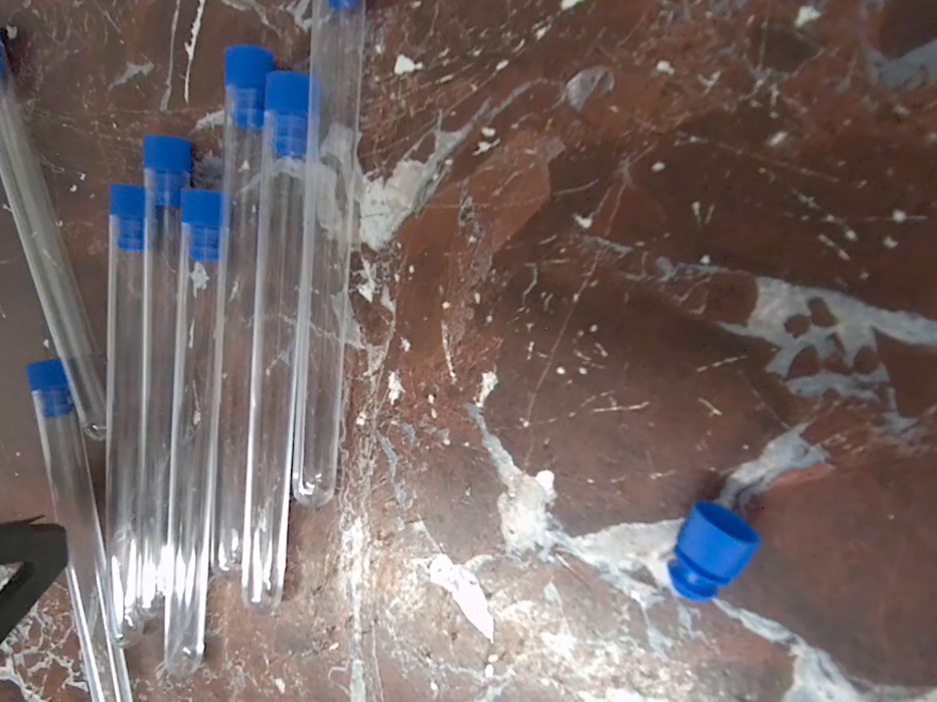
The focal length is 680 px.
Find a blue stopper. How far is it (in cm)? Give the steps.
Location: (715, 549)
Edge pixels: (680, 595), (735, 513)
Size in the image = sqrt((735 - 680)^2 + (595 - 513)^2) = 99 px
Actual size: about 2.3 cm
Depth = focal length * actual size / size in the image = 680 * 2.3 / 99 = 15.8 cm
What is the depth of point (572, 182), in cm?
18.0
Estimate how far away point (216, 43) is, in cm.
22.5
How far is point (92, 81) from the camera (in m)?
0.251
